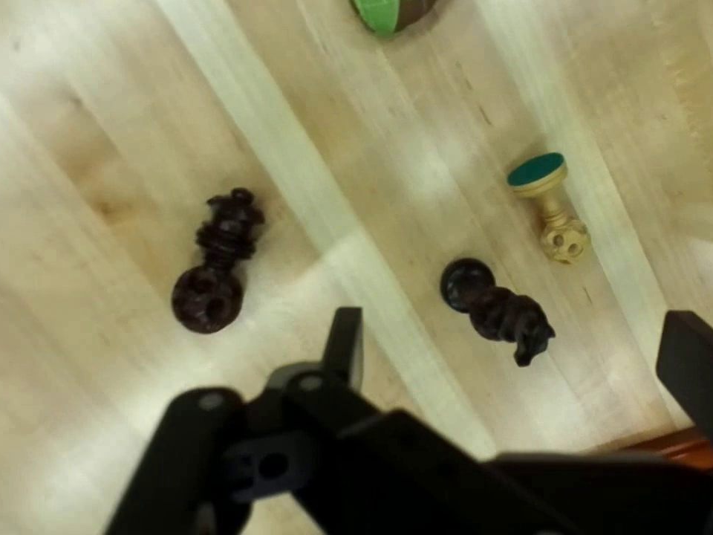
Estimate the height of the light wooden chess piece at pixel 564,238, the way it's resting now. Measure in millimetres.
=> 28
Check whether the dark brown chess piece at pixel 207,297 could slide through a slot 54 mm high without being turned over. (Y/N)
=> Y.
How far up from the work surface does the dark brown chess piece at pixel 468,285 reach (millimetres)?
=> 83
